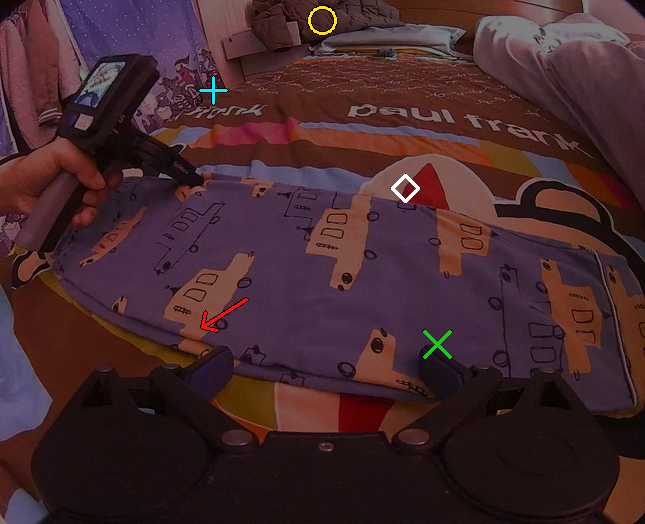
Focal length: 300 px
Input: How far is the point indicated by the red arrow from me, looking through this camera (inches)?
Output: 6.5 inches, roughly.
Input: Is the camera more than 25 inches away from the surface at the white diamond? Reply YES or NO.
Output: NO
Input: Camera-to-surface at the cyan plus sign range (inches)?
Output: 41.7 inches, roughly.
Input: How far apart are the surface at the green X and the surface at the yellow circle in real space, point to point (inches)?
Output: It's about 56.6 inches.
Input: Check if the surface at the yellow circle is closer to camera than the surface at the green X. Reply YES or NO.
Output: NO
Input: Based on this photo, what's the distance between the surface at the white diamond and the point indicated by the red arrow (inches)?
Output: Around 8.2 inches, point to point.
